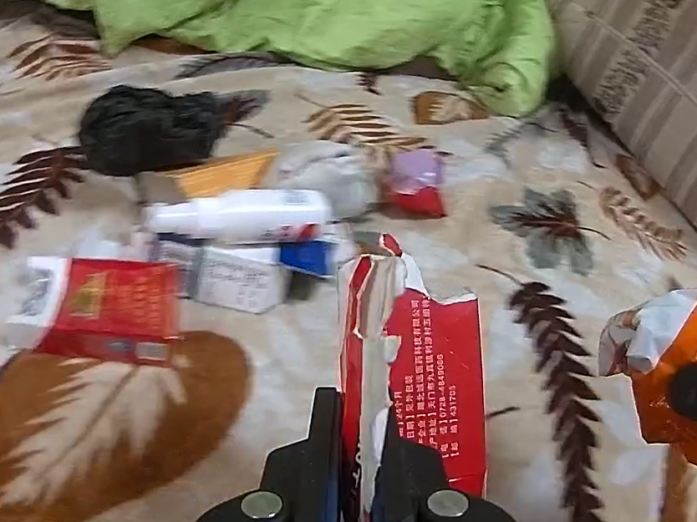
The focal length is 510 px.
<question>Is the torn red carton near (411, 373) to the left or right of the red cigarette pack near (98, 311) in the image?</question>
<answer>Right</answer>
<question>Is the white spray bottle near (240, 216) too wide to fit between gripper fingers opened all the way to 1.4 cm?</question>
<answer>Yes</answer>
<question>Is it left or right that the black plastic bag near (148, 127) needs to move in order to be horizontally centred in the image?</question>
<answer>Right</answer>
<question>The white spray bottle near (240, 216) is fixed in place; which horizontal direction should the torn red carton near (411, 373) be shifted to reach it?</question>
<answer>Left</answer>
